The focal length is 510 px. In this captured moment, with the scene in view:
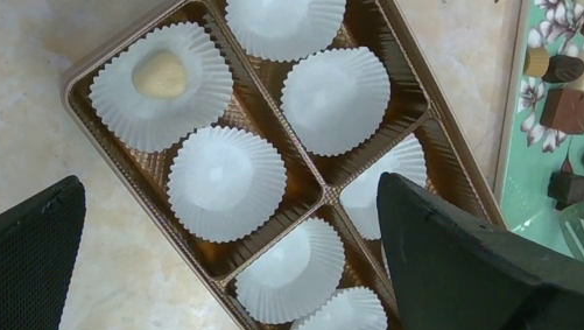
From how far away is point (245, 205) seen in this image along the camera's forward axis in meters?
0.342

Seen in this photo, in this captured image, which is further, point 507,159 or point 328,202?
point 507,159

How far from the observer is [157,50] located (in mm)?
305

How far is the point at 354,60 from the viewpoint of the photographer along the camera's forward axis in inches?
13.87

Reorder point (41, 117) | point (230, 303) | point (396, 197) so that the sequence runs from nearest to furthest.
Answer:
point (396, 197) → point (41, 117) → point (230, 303)

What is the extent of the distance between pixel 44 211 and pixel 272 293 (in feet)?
0.906

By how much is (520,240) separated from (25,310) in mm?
100

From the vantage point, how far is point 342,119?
14.20 inches

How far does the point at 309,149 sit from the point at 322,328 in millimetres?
139

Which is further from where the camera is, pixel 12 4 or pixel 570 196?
pixel 570 196

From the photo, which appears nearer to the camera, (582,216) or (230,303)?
(230,303)

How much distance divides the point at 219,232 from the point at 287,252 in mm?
58

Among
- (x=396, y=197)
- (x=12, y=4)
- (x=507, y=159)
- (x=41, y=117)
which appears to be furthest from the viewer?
(x=507, y=159)

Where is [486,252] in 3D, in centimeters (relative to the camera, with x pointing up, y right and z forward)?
(-1.5, 3.4, 9.4)

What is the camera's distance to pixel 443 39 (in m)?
0.412

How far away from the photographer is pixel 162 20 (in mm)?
283

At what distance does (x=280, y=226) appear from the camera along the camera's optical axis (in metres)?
0.339

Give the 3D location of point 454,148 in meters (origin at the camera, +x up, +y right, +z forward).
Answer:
(0.012, 0.114, 0.376)

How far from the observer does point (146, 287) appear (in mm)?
355

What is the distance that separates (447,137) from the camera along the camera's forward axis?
372 millimetres

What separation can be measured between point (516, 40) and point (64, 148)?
0.373 metres

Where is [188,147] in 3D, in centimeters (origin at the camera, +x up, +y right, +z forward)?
(1.1, -6.7, 31.7)

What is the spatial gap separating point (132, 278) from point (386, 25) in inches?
9.59
